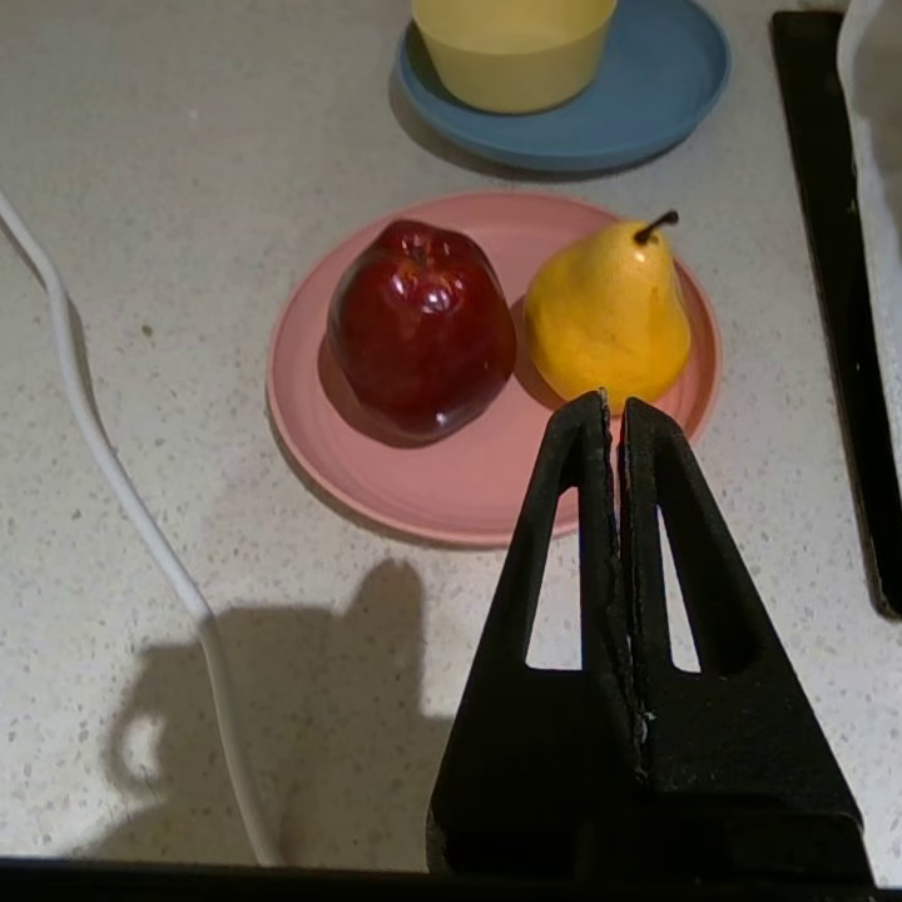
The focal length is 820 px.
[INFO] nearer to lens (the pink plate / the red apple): the red apple
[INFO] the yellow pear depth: 31.3 centimetres
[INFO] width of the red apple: 7.6 centimetres
